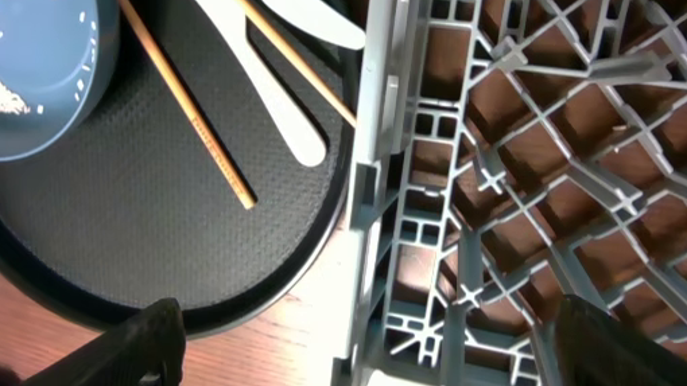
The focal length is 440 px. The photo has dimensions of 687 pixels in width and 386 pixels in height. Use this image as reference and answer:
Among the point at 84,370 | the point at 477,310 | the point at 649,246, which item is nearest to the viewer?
the point at 84,370

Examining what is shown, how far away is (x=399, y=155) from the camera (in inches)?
10.48

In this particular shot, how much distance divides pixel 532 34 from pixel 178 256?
0.287 meters

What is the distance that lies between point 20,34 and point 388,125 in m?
0.289

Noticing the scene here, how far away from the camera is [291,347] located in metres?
0.338

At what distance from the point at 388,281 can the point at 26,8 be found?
317mm

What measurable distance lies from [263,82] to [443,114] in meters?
0.119

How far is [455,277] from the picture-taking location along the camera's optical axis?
0.946 ft

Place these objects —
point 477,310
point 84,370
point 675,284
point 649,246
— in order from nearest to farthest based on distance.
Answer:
point 84,370 < point 675,284 < point 649,246 < point 477,310

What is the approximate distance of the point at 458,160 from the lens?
26.7 cm

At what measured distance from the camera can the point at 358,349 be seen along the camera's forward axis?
23.5 cm

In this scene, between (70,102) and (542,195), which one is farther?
(70,102)

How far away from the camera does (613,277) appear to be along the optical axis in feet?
0.865

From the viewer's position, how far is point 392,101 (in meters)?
0.210

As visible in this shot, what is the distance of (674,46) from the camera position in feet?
0.701

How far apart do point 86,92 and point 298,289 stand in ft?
0.626

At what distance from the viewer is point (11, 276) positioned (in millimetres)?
374

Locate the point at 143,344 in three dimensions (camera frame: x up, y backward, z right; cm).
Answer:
(-3.1, -9.3, -4.1)

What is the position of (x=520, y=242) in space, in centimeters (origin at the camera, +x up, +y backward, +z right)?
(-3.2, -27.4, 11.3)

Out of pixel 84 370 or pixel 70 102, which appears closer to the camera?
pixel 84 370

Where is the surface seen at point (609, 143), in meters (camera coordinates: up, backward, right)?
(0.029, -0.241, 0.153)

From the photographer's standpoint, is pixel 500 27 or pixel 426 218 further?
pixel 426 218

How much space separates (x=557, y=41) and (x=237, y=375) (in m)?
0.332
